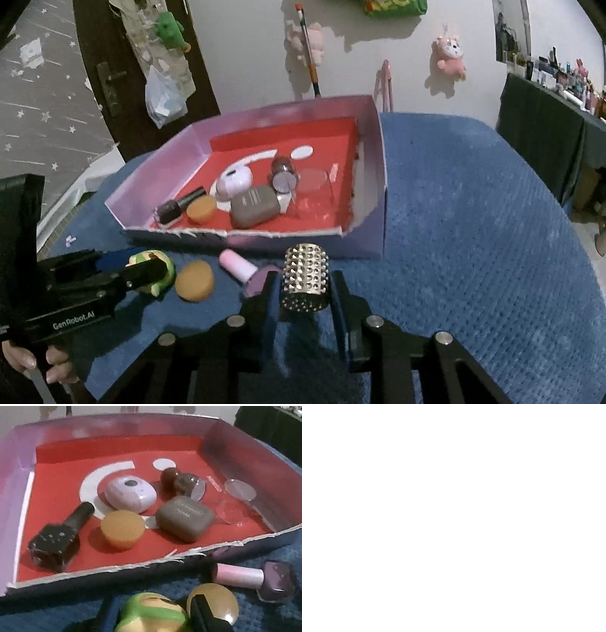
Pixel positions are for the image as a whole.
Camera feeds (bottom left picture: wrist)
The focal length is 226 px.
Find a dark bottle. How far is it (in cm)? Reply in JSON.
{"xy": [61, 541], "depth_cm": 15.9}
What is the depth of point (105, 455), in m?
0.30
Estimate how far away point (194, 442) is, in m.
0.33
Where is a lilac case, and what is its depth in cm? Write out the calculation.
Location: (132, 493)
Edge pixels: (104, 489), (156, 498)
Size in the image = √((156 - 104)² + (498 - 489)²) = 53 px
Physical size ≈ 5.3 cm
Distance from the camera = focal length × physical size / size in the image = 226 × 5.3 / 53 = 22.6 cm
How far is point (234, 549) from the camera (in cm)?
16.7
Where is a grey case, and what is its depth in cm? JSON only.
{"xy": [185, 522], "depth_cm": 19.8}
